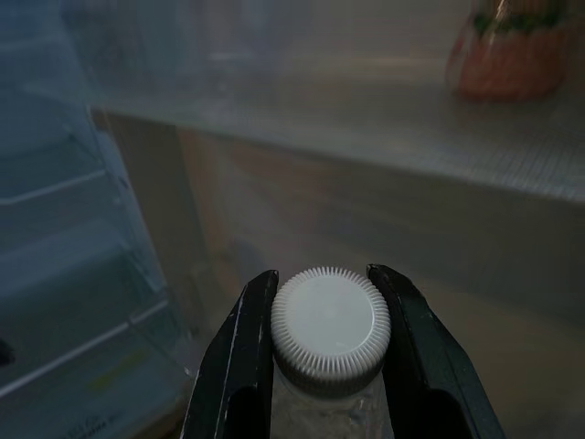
Prompt: With pixel (276, 274) as zero, what's the depth of pixel (538, 91)?
Response: by 4.5 cm

Prompt: What distance is pixel (411, 329) from the camera at?
Response: The depth is 7.4 cm.

Prompt: How far away from the viewer does pixel (292, 340) sit?
Response: About 7.6 cm.

Prompt: What's the depth to pixel (356, 355)?
Response: It's about 7.5 cm away.

Prompt: What distance is pixel (338, 347) from the camera at?
Response: Depth: 7.5 cm.

